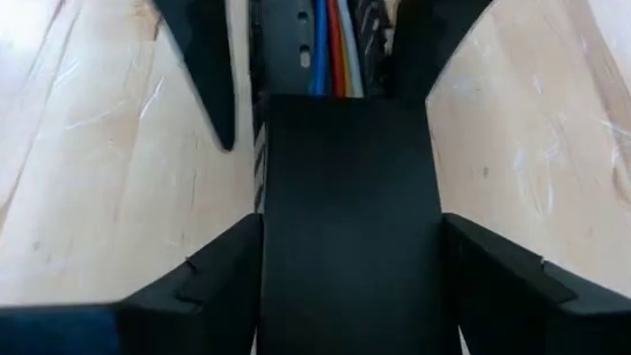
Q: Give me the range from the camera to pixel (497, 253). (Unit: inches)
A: 3 inches
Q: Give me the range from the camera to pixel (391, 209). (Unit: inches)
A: 4 inches
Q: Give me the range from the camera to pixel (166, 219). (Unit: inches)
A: 6 inches
